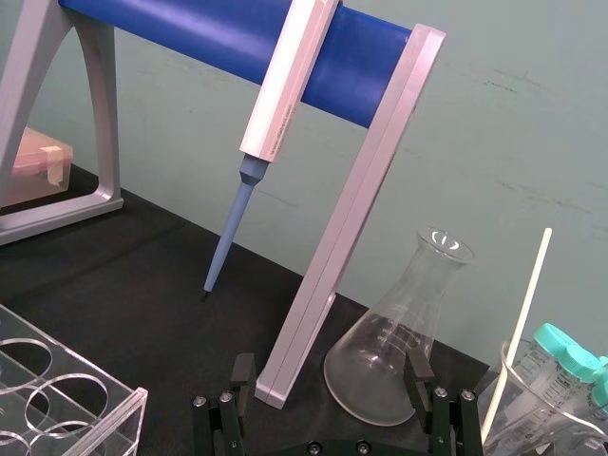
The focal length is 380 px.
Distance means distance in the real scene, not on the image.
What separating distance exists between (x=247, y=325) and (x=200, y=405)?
7.89 inches

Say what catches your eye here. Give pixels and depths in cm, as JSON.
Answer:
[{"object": "blue stand", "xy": [191, 28], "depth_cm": 26.4}, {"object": "pipette", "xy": [284, 84], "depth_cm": 22.4}]

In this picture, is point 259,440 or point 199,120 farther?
point 199,120

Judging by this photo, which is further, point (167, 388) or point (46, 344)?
point (167, 388)

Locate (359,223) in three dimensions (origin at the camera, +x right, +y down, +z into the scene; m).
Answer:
(0.034, -0.007, 0.246)

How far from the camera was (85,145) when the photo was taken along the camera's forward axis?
850mm

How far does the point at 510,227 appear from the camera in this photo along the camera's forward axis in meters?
0.597

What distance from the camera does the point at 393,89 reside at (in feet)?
0.769

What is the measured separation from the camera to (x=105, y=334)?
0.285 meters

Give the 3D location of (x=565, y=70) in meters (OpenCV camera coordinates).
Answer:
(0.355, -0.225, 0.510)

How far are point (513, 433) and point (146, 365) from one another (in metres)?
0.269

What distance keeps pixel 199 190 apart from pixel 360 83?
23.38 inches

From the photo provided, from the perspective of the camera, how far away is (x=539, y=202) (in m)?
0.572

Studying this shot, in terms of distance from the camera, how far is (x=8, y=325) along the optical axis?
0.609 ft

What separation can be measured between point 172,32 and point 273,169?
1.443ft

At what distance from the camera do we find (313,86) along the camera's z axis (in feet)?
0.820

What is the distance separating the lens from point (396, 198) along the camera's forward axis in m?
0.642

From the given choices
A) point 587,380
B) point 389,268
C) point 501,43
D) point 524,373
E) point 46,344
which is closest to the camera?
point 46,344
